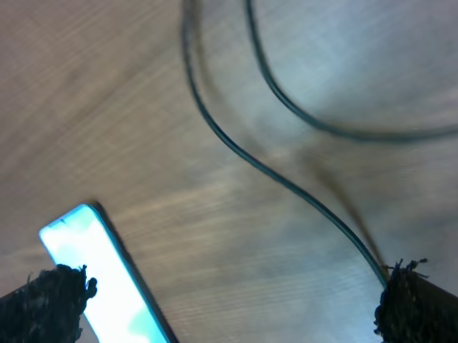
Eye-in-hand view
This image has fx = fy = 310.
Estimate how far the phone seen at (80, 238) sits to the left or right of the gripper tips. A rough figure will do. Left: 14 cm.
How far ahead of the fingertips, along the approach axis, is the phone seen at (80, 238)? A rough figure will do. 15 cm.
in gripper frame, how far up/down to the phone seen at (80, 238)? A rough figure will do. Down: 10 cm.
